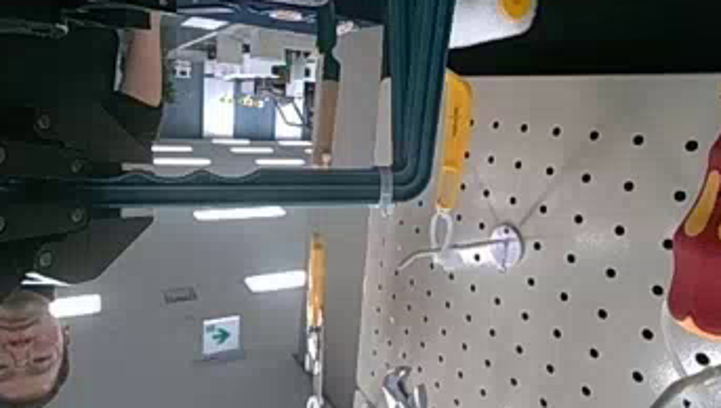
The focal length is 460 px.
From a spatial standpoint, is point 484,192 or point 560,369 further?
point 484,192

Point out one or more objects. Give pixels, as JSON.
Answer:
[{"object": "person", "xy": [7, 360]}, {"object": "handle", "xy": [417, 87]}]

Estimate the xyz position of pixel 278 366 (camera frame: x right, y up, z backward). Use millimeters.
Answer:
(-497, -984, -2738)

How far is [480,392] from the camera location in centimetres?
39.3

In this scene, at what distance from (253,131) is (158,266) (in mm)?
2584

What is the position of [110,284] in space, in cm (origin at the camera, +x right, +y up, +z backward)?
(-148.9, -48.3, -264.1)

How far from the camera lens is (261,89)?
545.2 cm

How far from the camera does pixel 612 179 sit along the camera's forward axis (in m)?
0.292

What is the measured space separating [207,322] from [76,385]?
2.328ft

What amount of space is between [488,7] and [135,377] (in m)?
2.697

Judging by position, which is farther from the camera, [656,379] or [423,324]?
[423,324]

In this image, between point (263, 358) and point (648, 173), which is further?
point (263, 358)

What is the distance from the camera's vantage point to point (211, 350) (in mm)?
2619

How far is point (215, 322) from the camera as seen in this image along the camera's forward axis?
2668mm

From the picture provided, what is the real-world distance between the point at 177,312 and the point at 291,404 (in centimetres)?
86.7

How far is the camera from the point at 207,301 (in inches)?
110.80

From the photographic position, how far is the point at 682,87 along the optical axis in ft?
0.847

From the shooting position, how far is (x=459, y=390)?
41.6 centimetres
